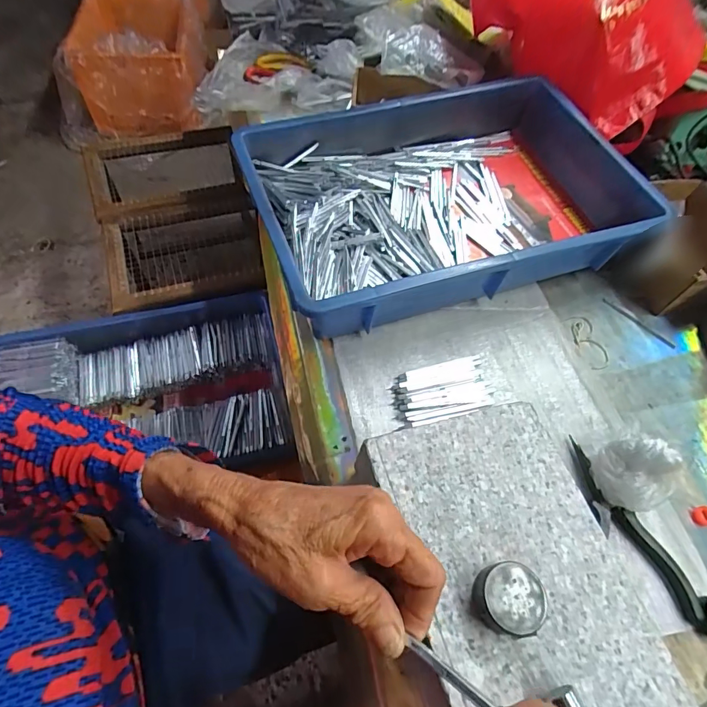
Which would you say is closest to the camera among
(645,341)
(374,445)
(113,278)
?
(374,445)

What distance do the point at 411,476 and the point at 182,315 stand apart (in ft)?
1.782

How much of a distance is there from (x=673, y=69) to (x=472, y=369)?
48.7cm

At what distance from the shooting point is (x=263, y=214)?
1.425ft

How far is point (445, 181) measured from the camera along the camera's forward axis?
58.4cm

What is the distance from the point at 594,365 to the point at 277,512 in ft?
1.324

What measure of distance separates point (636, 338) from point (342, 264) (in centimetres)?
34.8

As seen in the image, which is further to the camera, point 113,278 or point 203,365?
point 113,278

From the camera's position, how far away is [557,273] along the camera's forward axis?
508mm

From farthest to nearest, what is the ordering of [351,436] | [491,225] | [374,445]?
[491,225], [351,436], [374,445]

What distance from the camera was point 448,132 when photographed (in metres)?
0.608

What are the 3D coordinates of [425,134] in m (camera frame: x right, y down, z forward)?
(0.099, -0.302, 0.592)

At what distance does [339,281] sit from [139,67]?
5.145 feet

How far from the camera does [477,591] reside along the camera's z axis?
26.8 cm

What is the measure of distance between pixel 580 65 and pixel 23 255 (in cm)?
142.9

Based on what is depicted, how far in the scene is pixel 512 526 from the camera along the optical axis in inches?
11.50

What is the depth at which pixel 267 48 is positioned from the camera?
785mm

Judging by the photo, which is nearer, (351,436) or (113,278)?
(351,436)

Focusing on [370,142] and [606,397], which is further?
[370,142]

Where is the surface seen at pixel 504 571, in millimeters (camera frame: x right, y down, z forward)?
(90, 131, 257)

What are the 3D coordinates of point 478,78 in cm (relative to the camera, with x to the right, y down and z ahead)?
(17.5, -38.4, 60.1)

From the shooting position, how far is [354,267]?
1.563ft

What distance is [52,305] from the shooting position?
3.656 feet
